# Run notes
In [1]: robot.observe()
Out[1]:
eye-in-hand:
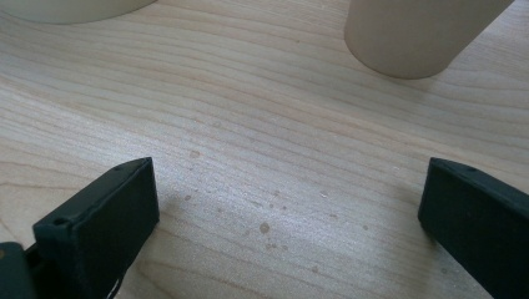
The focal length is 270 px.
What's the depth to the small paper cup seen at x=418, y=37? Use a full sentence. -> The estimated depth of the small paper cup seen at x=418, y=37 from the camera is 103 millimetres.
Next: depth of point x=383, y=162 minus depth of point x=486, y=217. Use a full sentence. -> The camera's distance to point x=383, y=162 is greater than its distance to point x=486, y=217 by 44 millimetres.
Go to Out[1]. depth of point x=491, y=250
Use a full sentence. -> Relative to the camera, point x=491, y=250 sits at a depth of 63 millimetres.
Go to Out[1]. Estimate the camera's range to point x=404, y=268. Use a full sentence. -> The camera sees point x=404, y=268 at a depth of 91 millimetres.
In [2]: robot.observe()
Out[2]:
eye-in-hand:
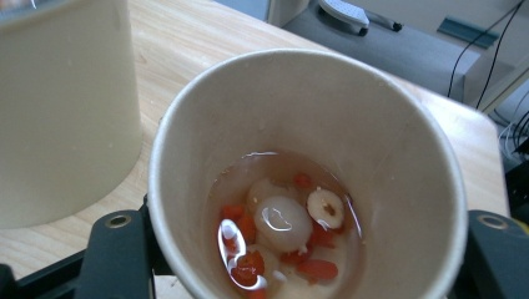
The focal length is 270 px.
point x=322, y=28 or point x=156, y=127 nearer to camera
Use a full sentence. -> Of point x=322, y=28 and point x=156, y=127, nearest the camera position is point x=156, y=127.
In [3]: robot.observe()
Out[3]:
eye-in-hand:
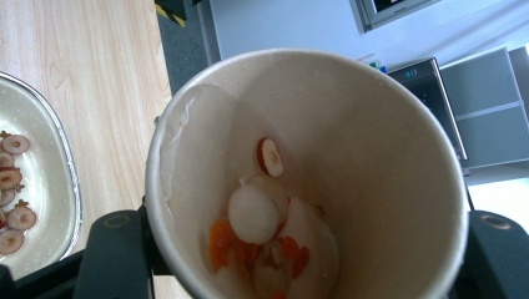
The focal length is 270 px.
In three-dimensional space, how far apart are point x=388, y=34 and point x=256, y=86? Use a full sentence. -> Measured point to point, point x=388, y=34 and point x=256, y=86 are 1395 millimetres apart.
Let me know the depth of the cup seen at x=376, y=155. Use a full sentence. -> Along the camera's viewing axis, the cup seen at x=376, y=155 is 94 millimetres out.
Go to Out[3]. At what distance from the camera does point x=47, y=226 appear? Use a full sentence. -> From where the picture was taken, point x=47, y=226 is about 191 millimetres away.
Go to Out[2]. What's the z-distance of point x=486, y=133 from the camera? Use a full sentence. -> The camera is separated from point x=486, y=133 by 320 millimetres.
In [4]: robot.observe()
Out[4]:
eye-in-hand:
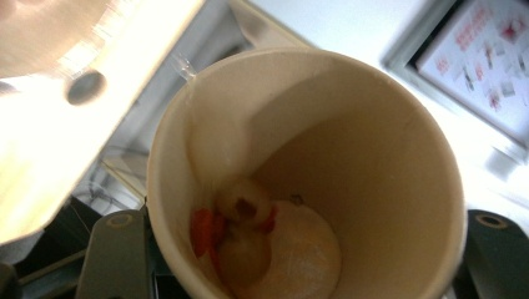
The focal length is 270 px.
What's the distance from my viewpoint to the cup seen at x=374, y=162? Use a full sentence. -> The estimated depth of the cup seen at x=374, y=162 from the camera is 100 millimetres.
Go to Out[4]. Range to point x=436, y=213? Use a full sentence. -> The depth of point x=436, y=213 is 69 millimetres.
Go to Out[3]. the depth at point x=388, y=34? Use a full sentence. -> In camera coordinates, point x=388, y=34 has a depth of 1253 millimetres.
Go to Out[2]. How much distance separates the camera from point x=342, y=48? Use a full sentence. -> The camera sees point x=342, y=48 at a depth of 1658 millimetres.
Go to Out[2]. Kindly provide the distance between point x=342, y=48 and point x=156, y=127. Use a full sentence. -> The straight-line distance between point x=342, y=48 and point x=156, y=127 is 1642 millimetres.
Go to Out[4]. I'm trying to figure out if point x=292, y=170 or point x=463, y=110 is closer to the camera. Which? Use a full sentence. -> Of point x=292, y=170 and point x=463, y=110, nearest the camera position is point x=292, y=170.
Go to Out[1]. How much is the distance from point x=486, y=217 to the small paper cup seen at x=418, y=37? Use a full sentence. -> The real-world distance between point x=486, y=217 and the small paper cup seen at x=418, y=37 is approximately 72 millimetres.
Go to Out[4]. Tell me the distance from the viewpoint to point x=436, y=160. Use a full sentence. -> The camera is separated from point x=436, y=160 by 73 millimetres.
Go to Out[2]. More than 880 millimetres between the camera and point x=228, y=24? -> no
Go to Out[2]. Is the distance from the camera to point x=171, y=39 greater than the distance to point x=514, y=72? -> no
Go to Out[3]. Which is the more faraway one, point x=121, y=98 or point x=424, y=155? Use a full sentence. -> Comparing point x=424, y=155 and point x=121, y=98, the more distant object is point x=121, y=98.
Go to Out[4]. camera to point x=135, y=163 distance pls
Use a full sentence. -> From the lens, point x=135, y=163 is about 1693 millimetres away.
